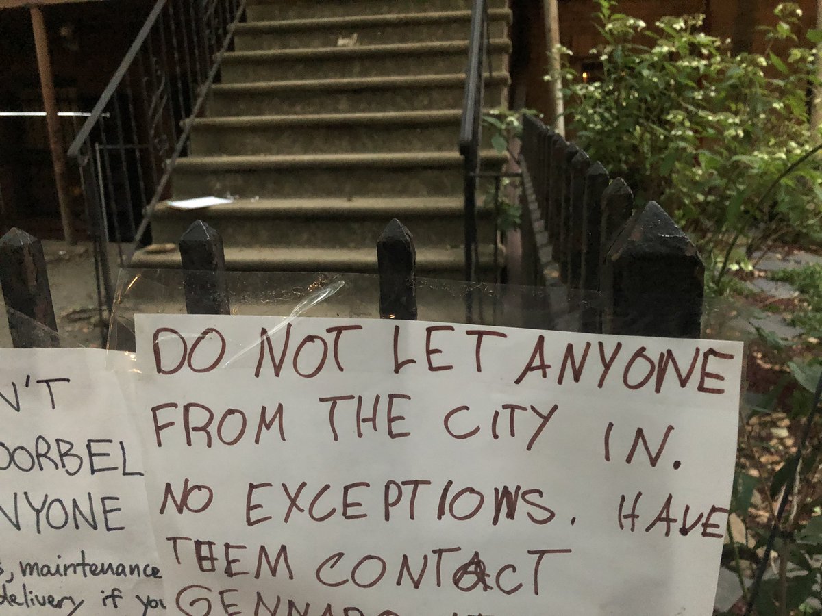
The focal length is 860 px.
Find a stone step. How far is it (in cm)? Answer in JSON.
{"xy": [328, 261], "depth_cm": 287.0}
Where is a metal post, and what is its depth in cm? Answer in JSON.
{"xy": [52, 120], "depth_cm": 422.7}
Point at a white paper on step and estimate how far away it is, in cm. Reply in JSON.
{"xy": [198, 202], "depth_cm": 307.4}
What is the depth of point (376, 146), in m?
3.281
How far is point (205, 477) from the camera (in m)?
1.401
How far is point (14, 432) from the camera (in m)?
1.428
